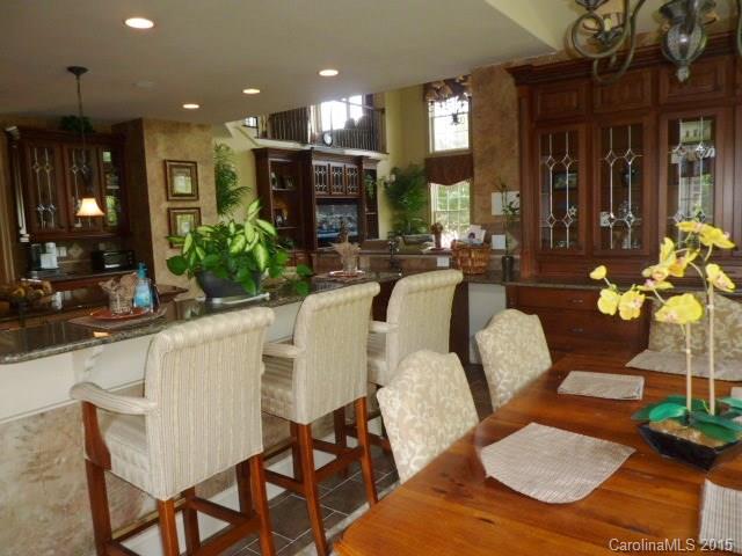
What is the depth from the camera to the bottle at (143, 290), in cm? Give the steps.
Edge pixels: (143, 262), (143, 311)
True size across the line of sight ≈ 22.9 cm
Size in the image = 311 − 262 = 49 px
Focal length ≈ 540 px
Depth = focal length × true size ÷ size in the image = 540 × 22.9 ÷ 49 = 252.4 cm
